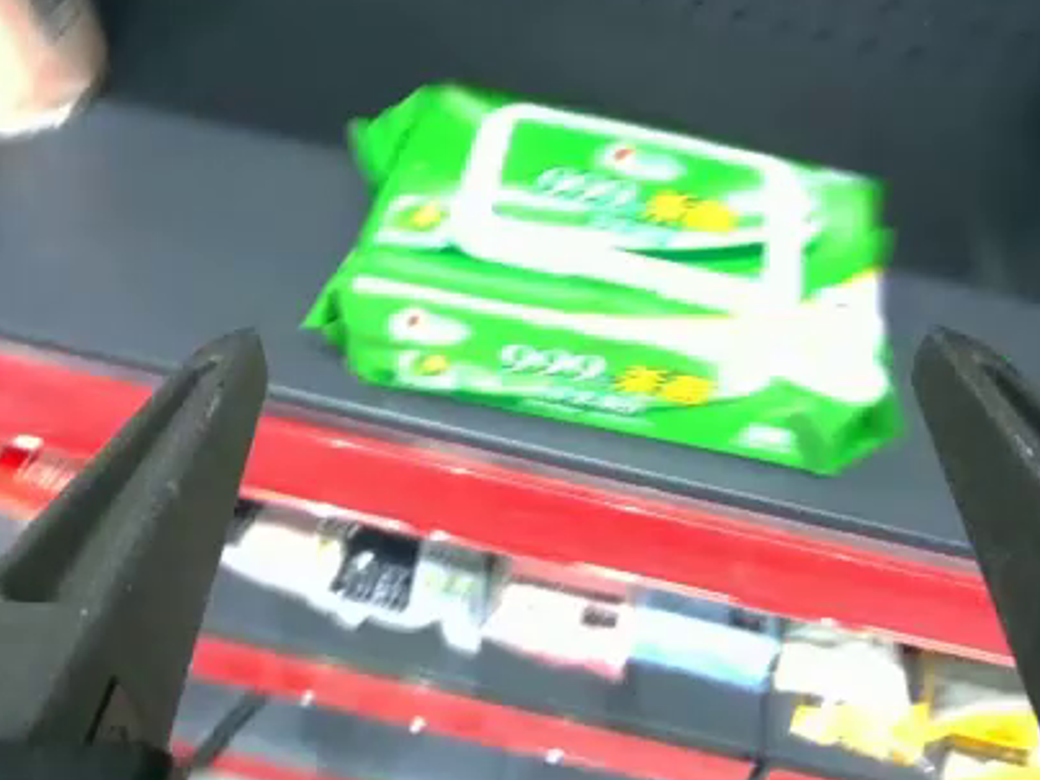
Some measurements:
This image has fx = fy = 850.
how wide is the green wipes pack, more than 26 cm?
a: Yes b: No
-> b
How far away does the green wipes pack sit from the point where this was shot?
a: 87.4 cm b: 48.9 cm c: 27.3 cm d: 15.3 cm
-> c
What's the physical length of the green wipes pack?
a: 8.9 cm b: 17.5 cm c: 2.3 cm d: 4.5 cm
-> b
